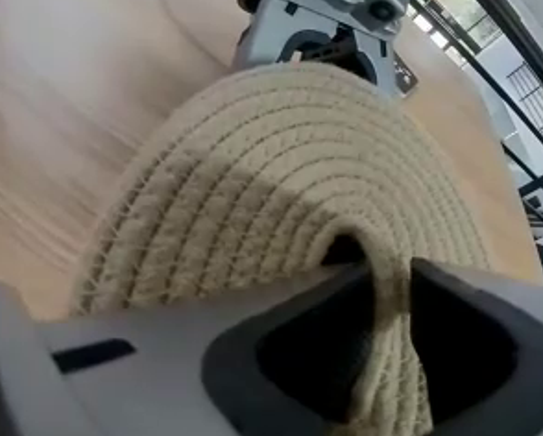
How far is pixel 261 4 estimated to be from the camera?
13.5cm

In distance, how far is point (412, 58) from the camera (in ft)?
1.53

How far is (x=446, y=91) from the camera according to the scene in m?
0.48

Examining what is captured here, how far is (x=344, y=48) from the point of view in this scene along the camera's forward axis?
0.17 metres

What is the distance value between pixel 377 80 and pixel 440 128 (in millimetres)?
293

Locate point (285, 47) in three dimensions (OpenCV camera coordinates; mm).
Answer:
(2, -97, 147)

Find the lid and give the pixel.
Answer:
(274, 167)

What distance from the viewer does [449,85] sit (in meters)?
0.52

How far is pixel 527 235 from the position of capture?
1.261 feet

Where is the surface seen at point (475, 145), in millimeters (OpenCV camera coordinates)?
(395, -127, 438)

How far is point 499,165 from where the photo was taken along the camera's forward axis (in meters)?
0.46

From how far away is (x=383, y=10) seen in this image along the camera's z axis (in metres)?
0.13
